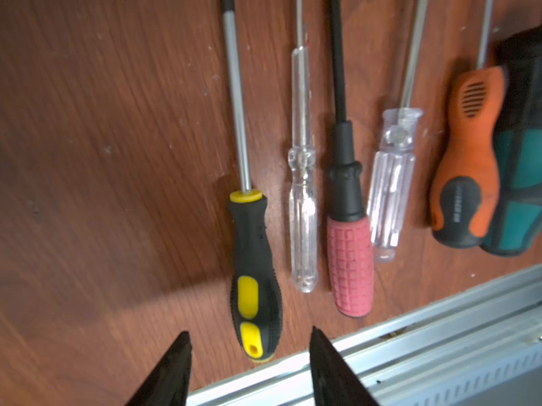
farther item, the spot at <44, 63> vs the spot at <117, 269> ... The spot at <117, 269>.
the spot at <388, 143> or the spot at <70, 101> farther away ... The spot at <388, 143>.
the spot at <79, 174> range from camera ... 0.09 m.
